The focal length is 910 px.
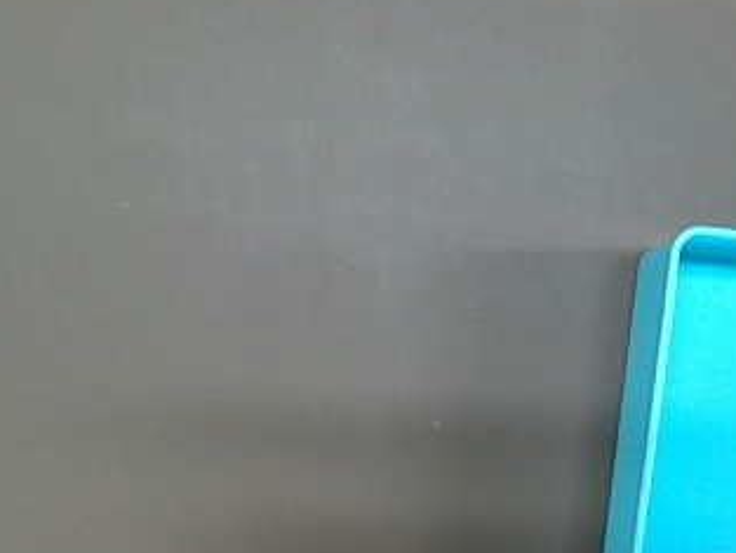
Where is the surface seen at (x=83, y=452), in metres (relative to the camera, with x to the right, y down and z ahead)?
(-0.183, 0.114, 0.582)

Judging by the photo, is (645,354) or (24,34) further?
(24,34)

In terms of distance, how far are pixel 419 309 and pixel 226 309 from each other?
12.1 cm

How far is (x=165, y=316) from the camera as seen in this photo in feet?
1.899

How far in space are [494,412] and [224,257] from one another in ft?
0.642

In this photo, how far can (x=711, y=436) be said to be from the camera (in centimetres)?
56.4

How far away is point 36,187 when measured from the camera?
581 millimetres

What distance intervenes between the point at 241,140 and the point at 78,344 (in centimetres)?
16.5

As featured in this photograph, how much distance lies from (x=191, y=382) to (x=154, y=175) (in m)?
0.130

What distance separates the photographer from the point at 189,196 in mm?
577

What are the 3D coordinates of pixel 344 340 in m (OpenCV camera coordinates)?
(-0.015, 0.041, 0.574)

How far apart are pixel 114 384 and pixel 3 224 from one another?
0.395 ft

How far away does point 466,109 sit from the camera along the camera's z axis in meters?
0.569

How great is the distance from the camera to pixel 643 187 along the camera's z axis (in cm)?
56.5

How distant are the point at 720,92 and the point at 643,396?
0.198 meters

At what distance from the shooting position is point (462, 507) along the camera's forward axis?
0.572 metres

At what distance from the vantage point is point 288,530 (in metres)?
0.577

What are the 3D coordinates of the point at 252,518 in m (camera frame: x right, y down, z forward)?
(-0.075, 0.157, 0.578)

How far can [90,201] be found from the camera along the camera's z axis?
0.580 meters

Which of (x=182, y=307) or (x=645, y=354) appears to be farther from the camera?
(x=182, y=307)
